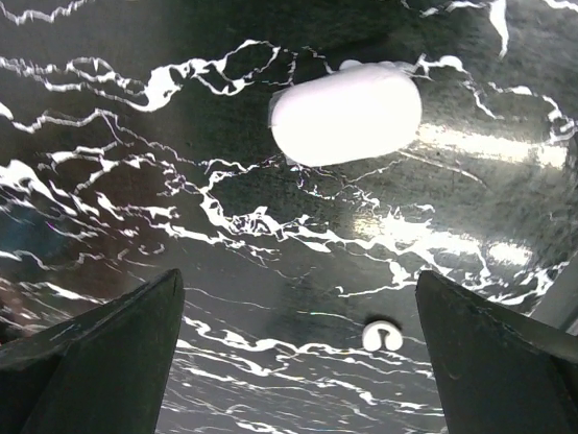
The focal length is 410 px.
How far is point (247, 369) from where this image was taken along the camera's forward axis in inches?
14.79

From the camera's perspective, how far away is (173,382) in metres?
0.429

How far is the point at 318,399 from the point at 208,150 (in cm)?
26.8

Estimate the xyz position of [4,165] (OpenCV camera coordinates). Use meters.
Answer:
(-0.190, -0.034, 0.277)

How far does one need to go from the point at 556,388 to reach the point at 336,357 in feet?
0.917

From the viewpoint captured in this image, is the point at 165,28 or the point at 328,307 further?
the point at 328,307

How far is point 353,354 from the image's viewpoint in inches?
12.68

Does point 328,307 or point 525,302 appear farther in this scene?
point 328,307

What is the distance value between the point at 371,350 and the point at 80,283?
0.805 feet

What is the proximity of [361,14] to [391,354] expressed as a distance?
9.53 inches

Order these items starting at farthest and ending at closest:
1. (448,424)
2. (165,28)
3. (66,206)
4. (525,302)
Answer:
(66,206) > (525,302) > (165,28) > (448,424)

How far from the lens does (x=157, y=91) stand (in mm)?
214

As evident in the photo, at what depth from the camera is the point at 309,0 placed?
6.70 inches

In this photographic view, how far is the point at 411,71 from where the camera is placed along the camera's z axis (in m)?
0.178

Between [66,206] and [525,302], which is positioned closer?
[525,302]

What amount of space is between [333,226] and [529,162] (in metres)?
0.108

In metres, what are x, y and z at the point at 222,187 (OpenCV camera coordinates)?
(-0.039, -0.017, 0.244)

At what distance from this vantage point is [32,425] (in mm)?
68

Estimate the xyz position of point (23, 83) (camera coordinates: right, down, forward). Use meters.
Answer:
(-0.147, -0.074, 0.231)

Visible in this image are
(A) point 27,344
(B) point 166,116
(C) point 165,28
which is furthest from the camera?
(B) point 166,116

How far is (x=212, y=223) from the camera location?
0.266m

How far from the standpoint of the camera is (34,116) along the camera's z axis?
9.61 inches

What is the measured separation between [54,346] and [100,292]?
0.959ft
